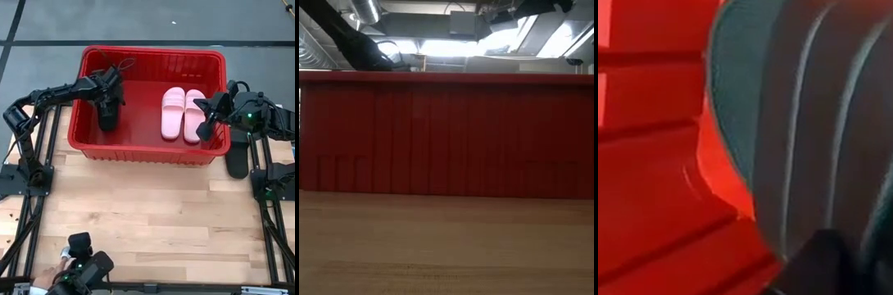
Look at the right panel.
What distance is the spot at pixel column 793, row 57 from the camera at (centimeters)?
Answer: 13.5 cm
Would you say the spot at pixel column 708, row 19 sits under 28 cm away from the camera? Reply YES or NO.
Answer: YES
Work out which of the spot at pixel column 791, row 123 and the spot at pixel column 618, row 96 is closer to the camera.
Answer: The spot at pixel column 791, row 123
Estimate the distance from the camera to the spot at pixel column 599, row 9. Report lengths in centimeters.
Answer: 18.0 cm
